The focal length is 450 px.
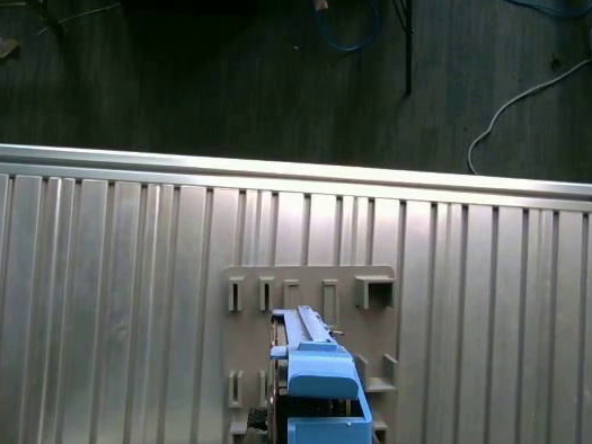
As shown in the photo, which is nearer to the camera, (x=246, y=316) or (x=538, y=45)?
(x=246, y=316)

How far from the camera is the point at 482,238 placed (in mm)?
564

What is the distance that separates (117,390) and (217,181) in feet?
0.90

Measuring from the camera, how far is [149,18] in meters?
1.40

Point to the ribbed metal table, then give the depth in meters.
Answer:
(93, 302), 0.520 meters

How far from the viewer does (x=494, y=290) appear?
1.838 feet

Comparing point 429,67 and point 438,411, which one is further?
point 429,67

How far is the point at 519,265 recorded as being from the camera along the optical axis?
56.5 cm

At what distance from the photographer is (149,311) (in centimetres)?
52.4

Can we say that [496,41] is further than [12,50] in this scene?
Yes

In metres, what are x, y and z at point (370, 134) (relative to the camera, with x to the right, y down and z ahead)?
(0.233, -0.274, 1.419)

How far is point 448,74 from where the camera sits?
1.46m

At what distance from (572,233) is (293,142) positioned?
3.071ft

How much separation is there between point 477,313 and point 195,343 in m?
0.35

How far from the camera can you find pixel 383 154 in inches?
55.82

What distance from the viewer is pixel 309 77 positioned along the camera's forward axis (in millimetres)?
1419

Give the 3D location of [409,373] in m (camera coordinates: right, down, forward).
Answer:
(0.140, 0.187, 0.544)

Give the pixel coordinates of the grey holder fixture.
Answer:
(311, 299)

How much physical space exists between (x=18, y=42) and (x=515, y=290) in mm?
1525
